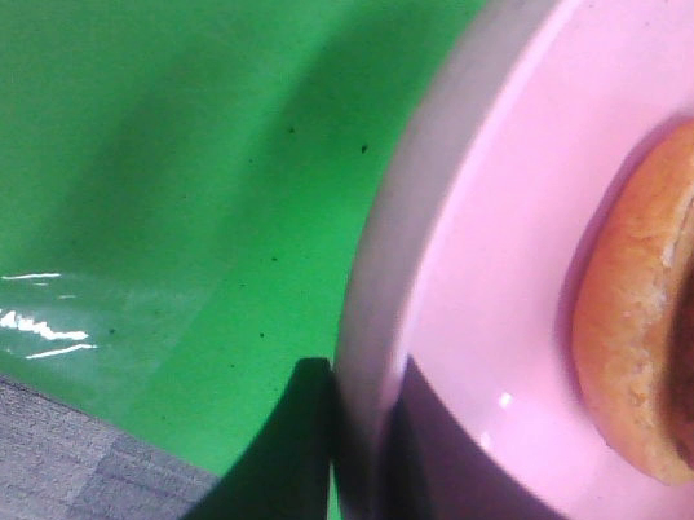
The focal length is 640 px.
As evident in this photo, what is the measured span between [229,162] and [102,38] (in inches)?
2.07

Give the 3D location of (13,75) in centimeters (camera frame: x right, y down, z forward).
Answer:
(-8.9, -4.9, 17.2)

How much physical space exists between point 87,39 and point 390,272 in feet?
0.43

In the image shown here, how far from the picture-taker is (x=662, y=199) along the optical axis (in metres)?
0.16

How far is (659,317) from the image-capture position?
0.508 feet

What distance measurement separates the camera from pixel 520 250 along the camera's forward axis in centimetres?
14.7

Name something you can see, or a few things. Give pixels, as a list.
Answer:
- pink plate (483, 322)

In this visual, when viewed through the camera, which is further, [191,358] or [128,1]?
[191,358]

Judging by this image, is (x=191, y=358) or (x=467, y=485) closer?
(x=467, y=485)

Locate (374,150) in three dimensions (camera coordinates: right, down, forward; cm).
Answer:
(1.0, -4.1, 24.2)

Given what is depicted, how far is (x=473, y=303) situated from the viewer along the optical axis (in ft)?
0.46

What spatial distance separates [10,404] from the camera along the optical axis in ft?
0.66

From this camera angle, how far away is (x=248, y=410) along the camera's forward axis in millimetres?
247

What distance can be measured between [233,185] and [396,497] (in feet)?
0.51

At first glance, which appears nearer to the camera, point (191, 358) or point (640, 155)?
point (640, 155)

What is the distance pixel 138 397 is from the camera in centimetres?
22.2

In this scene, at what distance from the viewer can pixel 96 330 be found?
20.6 cm

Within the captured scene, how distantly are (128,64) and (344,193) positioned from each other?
89mm
